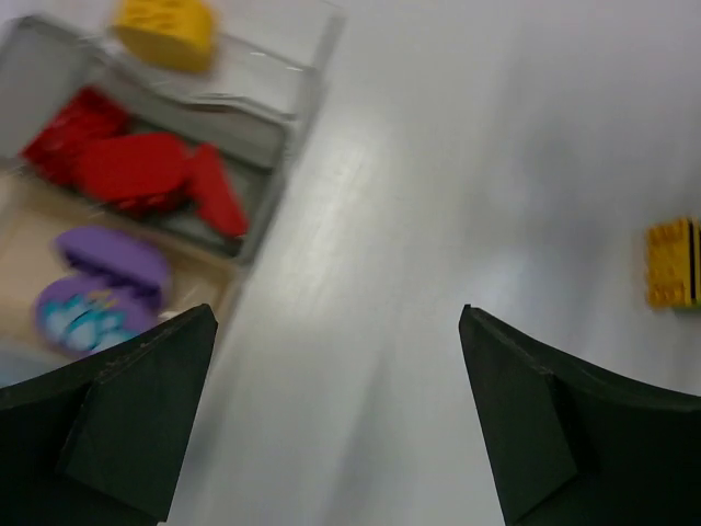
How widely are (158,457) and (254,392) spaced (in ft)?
0.567

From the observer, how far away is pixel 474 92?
0.332 m

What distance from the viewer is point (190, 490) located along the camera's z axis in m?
0.262

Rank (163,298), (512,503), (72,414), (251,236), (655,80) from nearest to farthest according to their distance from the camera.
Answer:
(72,414), (512,503), (163,298), (251,236), (655,80)

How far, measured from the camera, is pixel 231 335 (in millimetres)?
280

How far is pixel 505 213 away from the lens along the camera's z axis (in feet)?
1.047

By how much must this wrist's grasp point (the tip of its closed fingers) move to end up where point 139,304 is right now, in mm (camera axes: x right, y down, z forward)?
(-115, 5, 93)

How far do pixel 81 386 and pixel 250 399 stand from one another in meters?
0.205

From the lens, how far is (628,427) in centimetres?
5.9

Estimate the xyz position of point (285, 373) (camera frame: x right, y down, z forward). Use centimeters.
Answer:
(-4.5, 7.2, 28.0)

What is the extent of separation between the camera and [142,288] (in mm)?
244

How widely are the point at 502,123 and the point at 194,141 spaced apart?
22.8 centimetres

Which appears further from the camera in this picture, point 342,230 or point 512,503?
point 342,230

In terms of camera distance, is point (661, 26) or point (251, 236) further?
point (661, 26)

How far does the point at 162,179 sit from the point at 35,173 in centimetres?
8.3

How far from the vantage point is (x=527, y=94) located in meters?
0.338

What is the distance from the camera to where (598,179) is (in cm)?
33.4

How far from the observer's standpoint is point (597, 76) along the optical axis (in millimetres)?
350

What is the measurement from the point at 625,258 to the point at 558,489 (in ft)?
0.995

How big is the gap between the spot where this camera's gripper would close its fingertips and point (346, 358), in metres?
0.145

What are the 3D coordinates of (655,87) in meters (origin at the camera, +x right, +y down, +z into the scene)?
(0.252, -0.147, 0.355)

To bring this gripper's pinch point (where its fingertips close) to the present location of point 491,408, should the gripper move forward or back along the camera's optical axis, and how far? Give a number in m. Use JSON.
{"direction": "back", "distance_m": 0.032}

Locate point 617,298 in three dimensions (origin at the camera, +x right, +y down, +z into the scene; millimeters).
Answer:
(198, 26, 320)

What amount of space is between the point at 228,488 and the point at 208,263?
14.2 cm

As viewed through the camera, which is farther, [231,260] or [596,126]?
[596,126]

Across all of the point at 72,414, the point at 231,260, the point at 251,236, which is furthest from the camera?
the point at 251,236

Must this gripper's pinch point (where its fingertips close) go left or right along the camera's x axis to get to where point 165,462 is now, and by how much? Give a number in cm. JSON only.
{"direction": "left", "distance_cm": 4.3}
